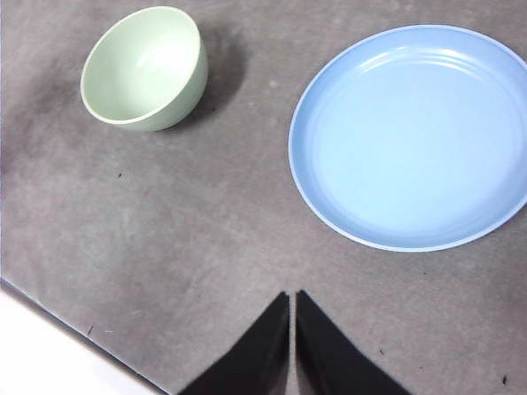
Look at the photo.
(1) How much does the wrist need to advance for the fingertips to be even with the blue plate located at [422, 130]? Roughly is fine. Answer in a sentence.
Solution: The along-axis distance from the fingertips to the blue plate located at [422, 130] works out to 24 centimetres.
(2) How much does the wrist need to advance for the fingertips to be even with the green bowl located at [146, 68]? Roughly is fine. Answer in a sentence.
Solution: The along-axis distance from the fingertips to the green bowl located at [146, 68] works out to 36 centimetres.
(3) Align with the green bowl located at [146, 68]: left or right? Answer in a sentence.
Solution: To grasp the green bowl located at [146, 68], the jaws have to slide left.
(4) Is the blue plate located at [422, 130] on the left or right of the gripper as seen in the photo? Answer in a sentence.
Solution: Compared with the jaws, the blue plate located at [422, 130] is off to the right.
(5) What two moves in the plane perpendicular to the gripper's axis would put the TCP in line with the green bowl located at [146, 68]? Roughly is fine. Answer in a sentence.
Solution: The alignment correction needed for the green bowl located at [146, 68] in the tool frame is 16 centimetres left and 6 centimetres up.
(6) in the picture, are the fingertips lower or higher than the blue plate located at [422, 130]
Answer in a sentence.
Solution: In the picture, the fingertips appear lower than the blue plate located at [422, 130].
